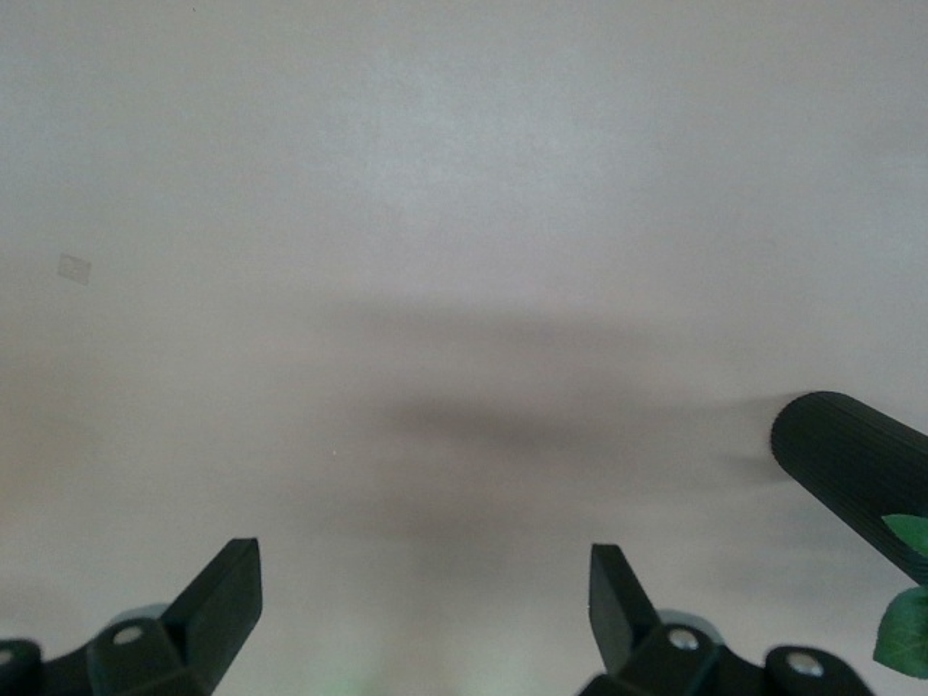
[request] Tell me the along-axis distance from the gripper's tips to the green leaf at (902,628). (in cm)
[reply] Approximately 13.9 cm.
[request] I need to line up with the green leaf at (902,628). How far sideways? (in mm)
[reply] Roughly 260 mm to the right.
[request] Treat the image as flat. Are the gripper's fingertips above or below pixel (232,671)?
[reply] The gripper's fingertips appear above pixel (232,671) in the image.
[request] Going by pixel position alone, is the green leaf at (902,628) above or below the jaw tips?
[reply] The green leaf at (902,628) appears below the jaw tips in the image.
